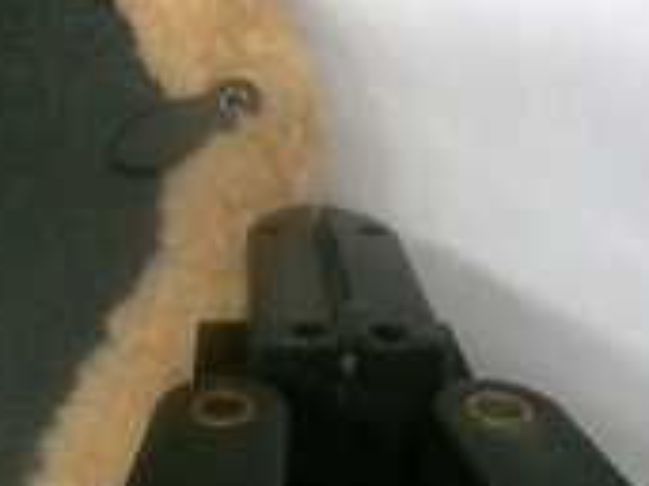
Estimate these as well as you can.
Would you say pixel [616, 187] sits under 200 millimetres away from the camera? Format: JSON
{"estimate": true}
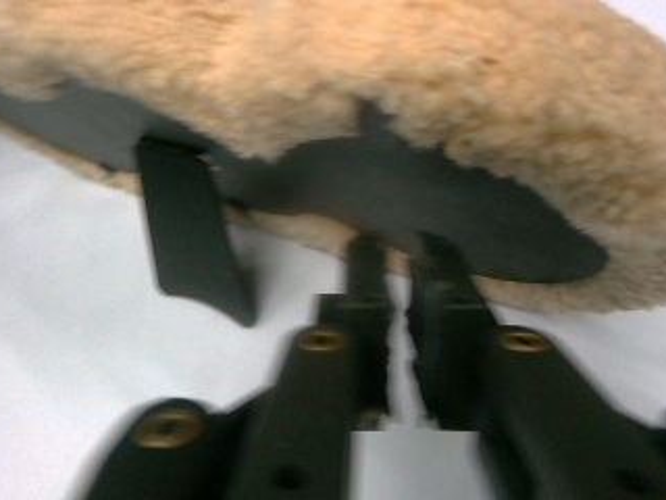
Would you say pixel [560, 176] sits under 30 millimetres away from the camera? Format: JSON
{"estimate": false}
